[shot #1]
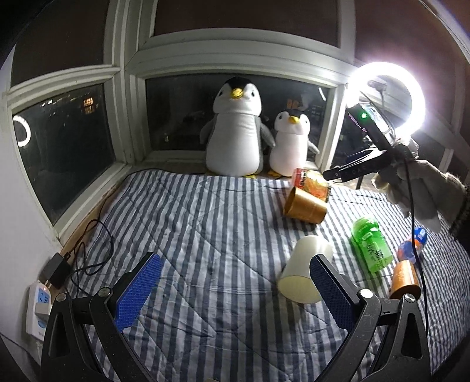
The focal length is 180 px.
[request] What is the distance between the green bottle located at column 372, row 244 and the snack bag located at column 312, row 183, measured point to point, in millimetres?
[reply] 196 millimetres
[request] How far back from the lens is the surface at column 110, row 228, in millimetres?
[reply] 334 millimetres
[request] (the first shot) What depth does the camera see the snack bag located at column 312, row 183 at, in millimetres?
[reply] 396 millimetres
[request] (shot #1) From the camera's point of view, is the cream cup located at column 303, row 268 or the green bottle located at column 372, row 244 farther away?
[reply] The green bottle
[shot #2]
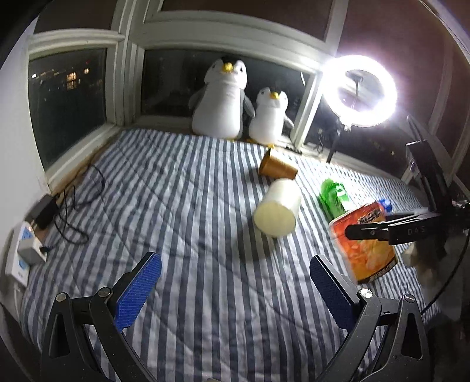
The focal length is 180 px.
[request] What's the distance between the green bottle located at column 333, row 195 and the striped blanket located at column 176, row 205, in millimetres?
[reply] 348 millimetres
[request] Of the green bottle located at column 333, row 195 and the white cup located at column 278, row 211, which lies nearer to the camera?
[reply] The white cup
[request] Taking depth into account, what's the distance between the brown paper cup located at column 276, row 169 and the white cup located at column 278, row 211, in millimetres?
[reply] 166 millimetres
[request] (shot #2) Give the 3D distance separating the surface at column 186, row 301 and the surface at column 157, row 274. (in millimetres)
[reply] 127 millimetres
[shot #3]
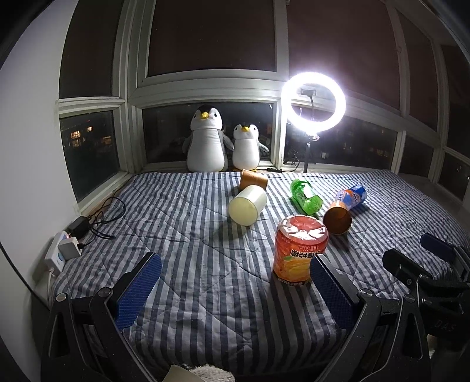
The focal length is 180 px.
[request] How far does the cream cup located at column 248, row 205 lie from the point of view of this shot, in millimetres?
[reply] 405 millimetres
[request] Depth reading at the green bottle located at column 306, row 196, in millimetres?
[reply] 461 millimetres
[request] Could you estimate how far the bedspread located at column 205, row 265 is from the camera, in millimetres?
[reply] 317 millimetres
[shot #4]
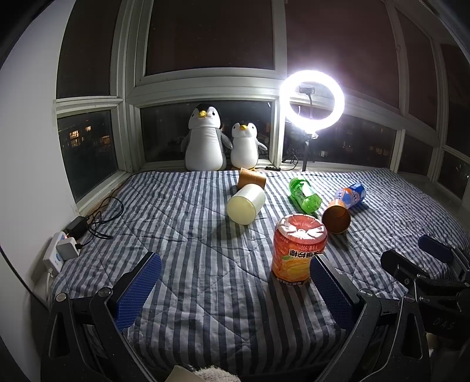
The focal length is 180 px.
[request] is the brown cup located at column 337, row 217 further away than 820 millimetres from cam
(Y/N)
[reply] N
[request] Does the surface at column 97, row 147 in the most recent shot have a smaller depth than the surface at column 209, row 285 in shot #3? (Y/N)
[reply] N
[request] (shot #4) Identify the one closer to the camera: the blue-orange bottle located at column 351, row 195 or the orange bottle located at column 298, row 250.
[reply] The orange bottle
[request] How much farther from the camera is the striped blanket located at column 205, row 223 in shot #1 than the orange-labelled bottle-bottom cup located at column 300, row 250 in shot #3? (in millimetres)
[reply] 140 millimetres
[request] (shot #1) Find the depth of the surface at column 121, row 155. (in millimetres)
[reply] 557 millimetres
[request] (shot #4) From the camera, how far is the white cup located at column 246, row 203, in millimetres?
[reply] 401 millimetres
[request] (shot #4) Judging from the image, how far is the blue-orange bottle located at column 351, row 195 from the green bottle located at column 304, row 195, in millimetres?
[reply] 158 millimetres
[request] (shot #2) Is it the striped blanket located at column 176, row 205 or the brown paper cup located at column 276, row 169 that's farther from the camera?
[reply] The brown paper cup
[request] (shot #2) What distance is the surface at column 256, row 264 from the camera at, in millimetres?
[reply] 267 millimetres
